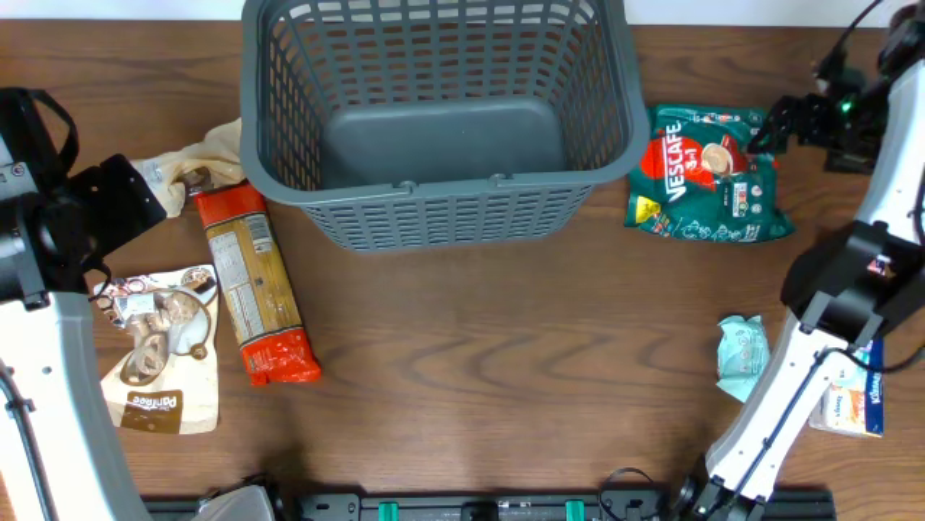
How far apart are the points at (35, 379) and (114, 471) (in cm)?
7.2
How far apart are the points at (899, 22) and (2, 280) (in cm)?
84.6
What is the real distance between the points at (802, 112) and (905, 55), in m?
0.152
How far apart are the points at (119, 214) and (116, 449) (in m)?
0.226
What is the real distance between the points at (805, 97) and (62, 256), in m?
0.770
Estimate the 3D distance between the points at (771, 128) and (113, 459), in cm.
79.1
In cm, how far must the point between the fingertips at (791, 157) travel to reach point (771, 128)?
6.6
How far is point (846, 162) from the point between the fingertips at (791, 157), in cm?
8.8
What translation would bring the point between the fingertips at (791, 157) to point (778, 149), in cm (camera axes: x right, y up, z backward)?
-5.5, -0.4, 8.0
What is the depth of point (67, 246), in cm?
40.1
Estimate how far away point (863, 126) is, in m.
0.720
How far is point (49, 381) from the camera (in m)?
0.369
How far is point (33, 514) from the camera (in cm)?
36.2
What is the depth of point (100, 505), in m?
0.369
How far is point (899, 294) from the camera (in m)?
0.601
